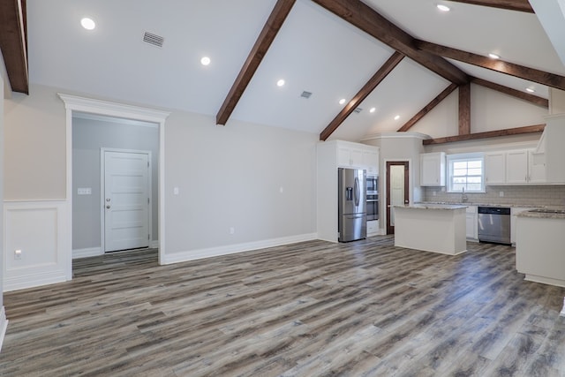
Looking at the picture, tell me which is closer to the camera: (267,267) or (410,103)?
(267,267)

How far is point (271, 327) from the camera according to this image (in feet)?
8.87

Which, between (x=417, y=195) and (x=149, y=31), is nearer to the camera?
(x=149, y=31)

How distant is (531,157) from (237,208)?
632 cm

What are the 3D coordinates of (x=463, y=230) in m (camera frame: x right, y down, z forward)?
(3.55, 0.83, 5.82)

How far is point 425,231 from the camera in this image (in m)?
5.87

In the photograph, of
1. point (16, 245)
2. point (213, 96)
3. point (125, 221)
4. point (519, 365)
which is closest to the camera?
point (519, 365)

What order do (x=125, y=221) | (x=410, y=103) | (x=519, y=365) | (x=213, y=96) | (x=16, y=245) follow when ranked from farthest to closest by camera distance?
1. (x=410, y=103)
2. (x=125, y=221)
3. (x=213, y=96)
4. (x=16, y=245)
5. (x=519, y=365)

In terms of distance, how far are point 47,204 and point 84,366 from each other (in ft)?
8.98

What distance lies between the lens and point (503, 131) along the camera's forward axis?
6.82 metres

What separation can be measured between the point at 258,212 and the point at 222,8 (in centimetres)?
367

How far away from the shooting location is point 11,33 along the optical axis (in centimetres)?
271

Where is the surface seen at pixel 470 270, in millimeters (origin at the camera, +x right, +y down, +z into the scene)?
(2860, 1246, 4504)

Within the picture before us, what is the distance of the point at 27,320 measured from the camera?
287cm

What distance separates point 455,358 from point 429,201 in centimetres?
665

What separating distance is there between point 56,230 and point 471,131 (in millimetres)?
8843

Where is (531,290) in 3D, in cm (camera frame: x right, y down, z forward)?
(305, 125, 364)

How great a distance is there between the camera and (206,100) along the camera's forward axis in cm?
518

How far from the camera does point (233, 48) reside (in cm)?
445

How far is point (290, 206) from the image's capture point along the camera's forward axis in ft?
22.1

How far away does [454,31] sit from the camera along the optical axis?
4.30 metres

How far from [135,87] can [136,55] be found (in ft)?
1.90
